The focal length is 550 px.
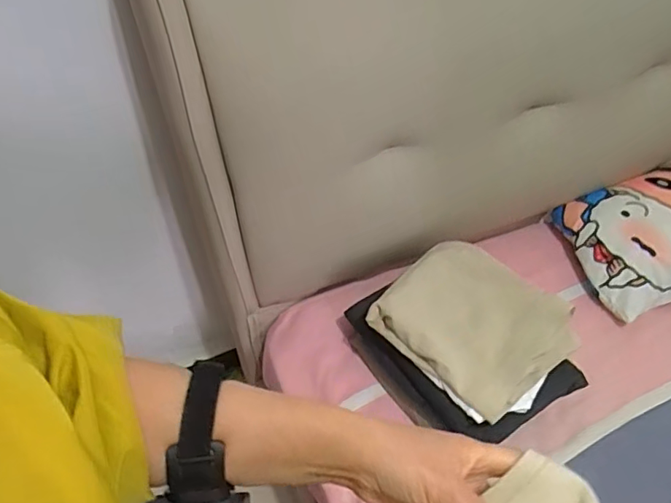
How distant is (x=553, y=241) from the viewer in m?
1.222

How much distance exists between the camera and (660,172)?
1.228 meters

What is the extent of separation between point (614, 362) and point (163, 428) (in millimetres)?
933

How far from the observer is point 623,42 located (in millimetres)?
1038

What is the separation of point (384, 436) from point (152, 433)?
0.485 feet

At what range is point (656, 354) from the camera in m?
1.035

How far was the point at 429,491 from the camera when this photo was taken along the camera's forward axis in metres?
0.338

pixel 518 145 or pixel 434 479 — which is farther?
pixel 518 145

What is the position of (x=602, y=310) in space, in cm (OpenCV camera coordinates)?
(53.2, 11.9, 108.7)

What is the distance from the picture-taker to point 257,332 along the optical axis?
107.7 cm

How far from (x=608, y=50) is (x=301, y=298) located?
0.755 meters

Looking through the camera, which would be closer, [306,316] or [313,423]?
[313,423]

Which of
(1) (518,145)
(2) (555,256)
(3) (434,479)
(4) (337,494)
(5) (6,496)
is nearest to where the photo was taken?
(5) (6,496)

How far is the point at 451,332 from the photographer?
87.6cm

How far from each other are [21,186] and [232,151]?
1.952 ft

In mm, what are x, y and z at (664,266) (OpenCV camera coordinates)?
(641, 29, 1061)

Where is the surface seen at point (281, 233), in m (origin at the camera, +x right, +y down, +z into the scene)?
(-0.102, -0.034, 1.037)

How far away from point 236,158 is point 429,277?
408 mm

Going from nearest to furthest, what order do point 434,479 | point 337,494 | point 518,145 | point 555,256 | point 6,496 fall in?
point 6,496
point 434,479
point 337,494
point 518,145
point 555,256

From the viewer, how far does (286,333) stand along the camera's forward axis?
1.060m

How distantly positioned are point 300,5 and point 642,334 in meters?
0.879

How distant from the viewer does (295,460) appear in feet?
1.161
